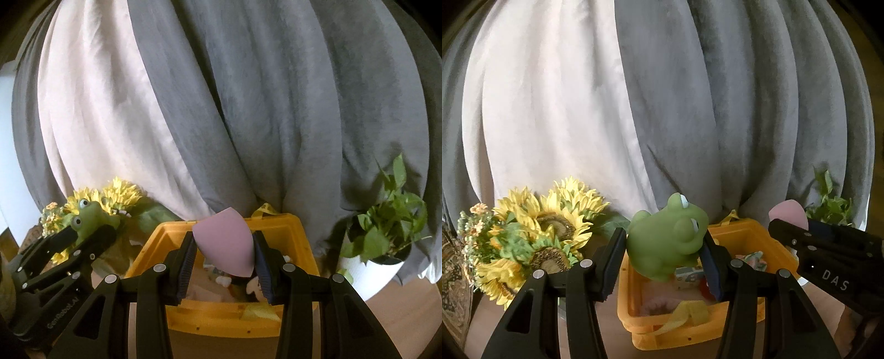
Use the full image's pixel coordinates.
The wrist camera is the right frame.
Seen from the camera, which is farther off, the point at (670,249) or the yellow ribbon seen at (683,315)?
the yellow ribbon seen at (683,315)
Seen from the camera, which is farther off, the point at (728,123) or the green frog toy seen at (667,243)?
the point at (728,123)
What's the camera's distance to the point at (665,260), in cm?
about 9.3 centimetres
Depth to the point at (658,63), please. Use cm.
about 23.2 centimetres
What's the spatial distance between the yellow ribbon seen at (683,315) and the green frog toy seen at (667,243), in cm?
about 13.1 centimetres
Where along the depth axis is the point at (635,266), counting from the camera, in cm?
about 10.2 centimetres
